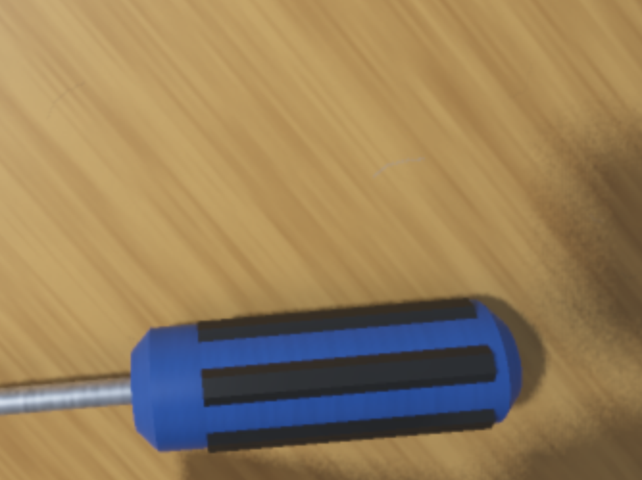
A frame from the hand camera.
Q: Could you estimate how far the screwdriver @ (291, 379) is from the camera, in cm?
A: 10.5 cm
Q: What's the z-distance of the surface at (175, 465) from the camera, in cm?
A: 12.6 cm
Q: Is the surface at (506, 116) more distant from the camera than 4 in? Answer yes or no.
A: yes
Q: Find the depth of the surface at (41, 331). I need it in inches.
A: 4.6 in
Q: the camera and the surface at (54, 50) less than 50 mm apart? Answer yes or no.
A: no
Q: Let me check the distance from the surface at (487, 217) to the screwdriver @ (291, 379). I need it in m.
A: 0.042 m
